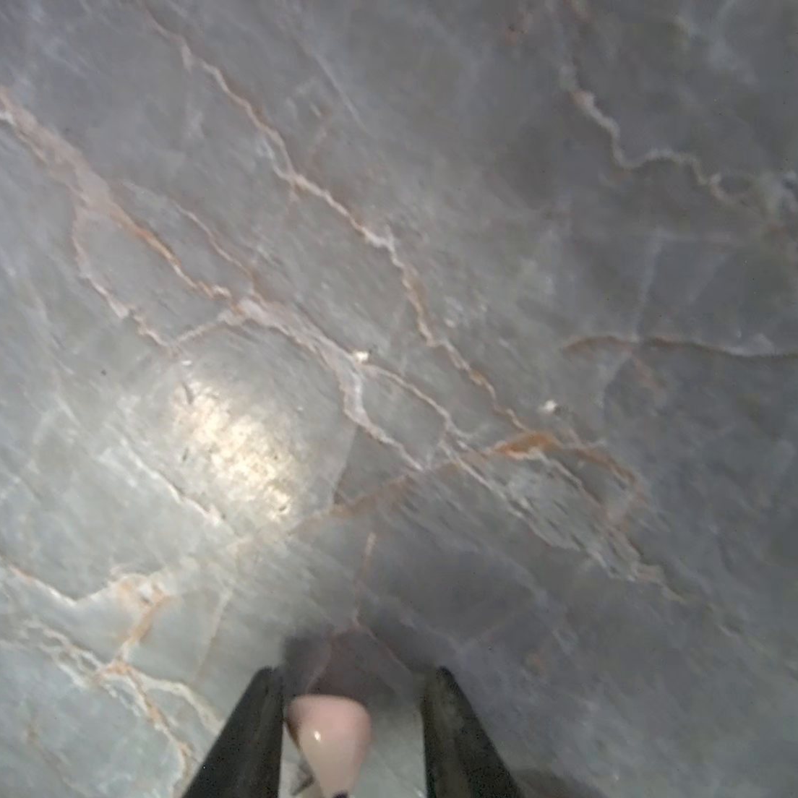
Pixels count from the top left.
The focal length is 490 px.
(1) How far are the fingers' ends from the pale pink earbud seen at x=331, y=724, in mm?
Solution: 5 mm
